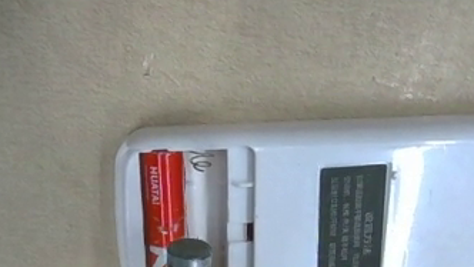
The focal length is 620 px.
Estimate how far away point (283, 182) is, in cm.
15.6
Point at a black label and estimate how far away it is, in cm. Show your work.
Pixel: (350, 184)
Edge pixels: (318, 230), (382, 231)
Apparent span = sqrt((382 - 318)^2 + (231 - 230)^2) = 64 px
Real span ≈ 1.7 cm
Distance = focal length * real span / apparent span = 620 * 1.7 / 64 = 16.5 cm
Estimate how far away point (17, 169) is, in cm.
16.7
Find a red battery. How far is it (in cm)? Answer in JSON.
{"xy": [160, 163], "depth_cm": 15.5}
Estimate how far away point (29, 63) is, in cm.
15.6
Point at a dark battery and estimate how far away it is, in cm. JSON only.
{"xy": [190, 253], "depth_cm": 13.7}
